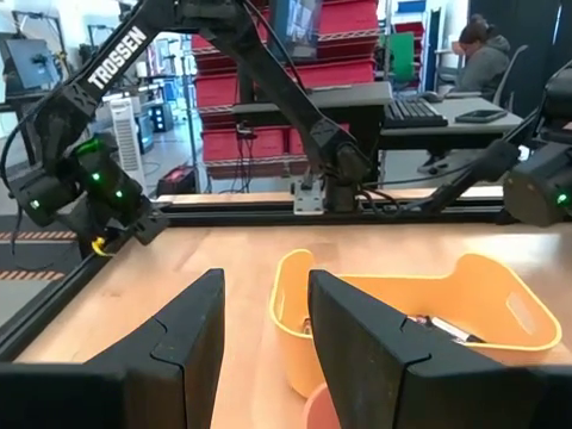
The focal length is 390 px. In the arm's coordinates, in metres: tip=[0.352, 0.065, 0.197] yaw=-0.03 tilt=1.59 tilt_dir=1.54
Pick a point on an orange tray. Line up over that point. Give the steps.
Orange tray: at (479, 297)
Where the gripper would land: below the image
Gap right in the image ~ 0.203 m
Gap up in the image ~ 0.225 m
Image right, in the arm's axes = (cos(yaw), sin(yaw)) = (cos(-0.03), sin(-0.03)) = (1.000, -0.030)
Image up, in the arm's axes = (-sin(yaw), cos(yaw)) = (0.030, 1.000)
Move = gap right * image right + gap up * image up = 0.203 * (1.000, -0.030) + 0.225 * (0.030, 1.000) = (0.210, 0.219) m
Goal = tip + move = (0.352, 0.065) + (0.210, 0.219) = (0.562, 0.284) m
Length of the move = sqrt(0.210**2 + 0.219**2) = 0.303 m
Already lined up (within 0.02 m)? 0.303 >= 0.02, so no
